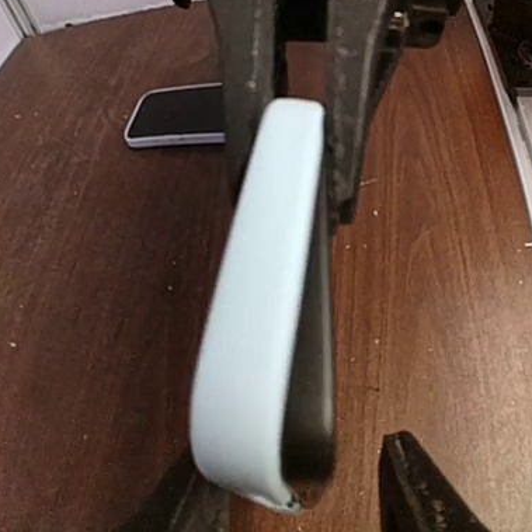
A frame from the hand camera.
1. Determine the left-right offset of the phone from the fingertips.
[1] 0.130m to the left
[2] 0.130m to the right
1
2. How much approach distance remains between the fingertips and the phone?
[1] 0.783m
[2] 0.187m
[3] 0.383m
3
